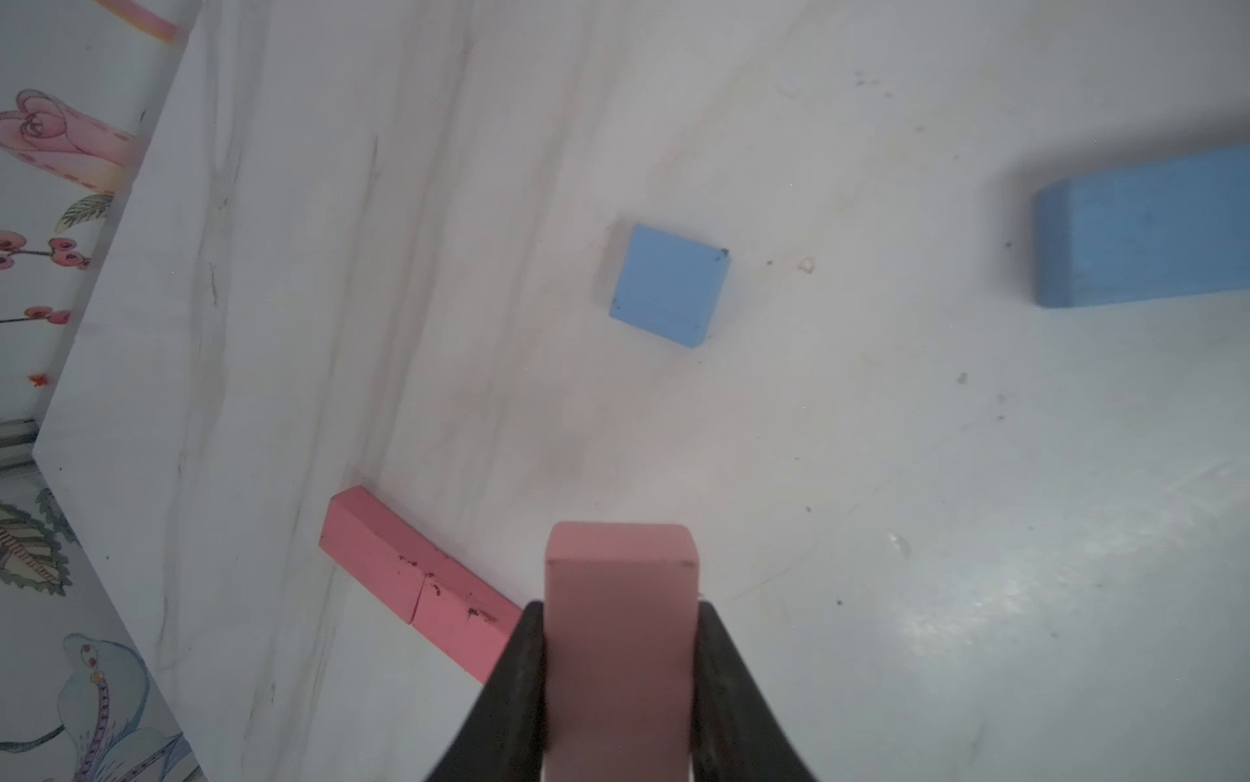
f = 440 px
the pale pink block at (620, 650) / the small blue square at (668, 285) distance	4 inches
